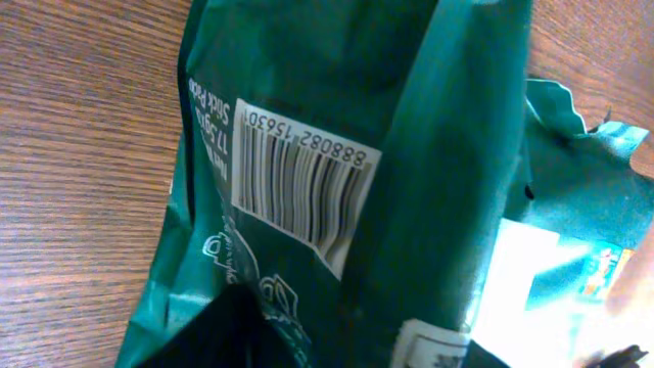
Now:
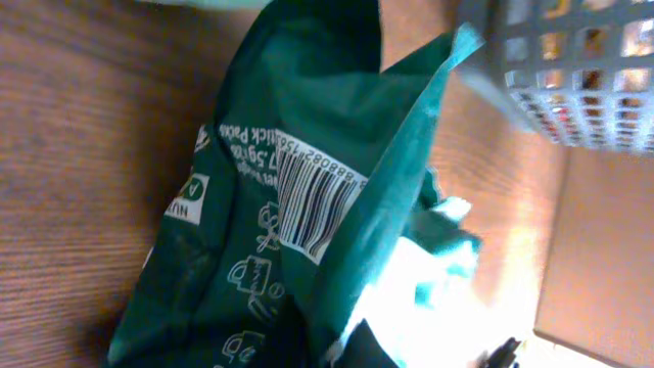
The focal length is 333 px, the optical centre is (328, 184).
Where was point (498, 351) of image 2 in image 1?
[615, 354]
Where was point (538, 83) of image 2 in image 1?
out of view
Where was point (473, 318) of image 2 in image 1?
[593, 312]
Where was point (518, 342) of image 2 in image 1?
[643, 353]
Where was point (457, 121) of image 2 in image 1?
[636, 72]
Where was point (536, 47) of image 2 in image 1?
out of view
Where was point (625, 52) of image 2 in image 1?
out of view
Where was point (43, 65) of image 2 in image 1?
out of view
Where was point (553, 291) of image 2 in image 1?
out of view
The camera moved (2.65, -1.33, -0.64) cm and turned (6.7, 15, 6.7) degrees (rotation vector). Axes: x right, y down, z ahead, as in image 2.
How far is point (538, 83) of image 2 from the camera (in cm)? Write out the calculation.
Match in image 1: out of view, so can't triangulate
Estimated depth ≈ 25.5 cm
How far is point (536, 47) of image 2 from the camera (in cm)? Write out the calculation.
Match in image 1: out of view, so can't triangulate
Estimated depth ≈ 23.5 cm
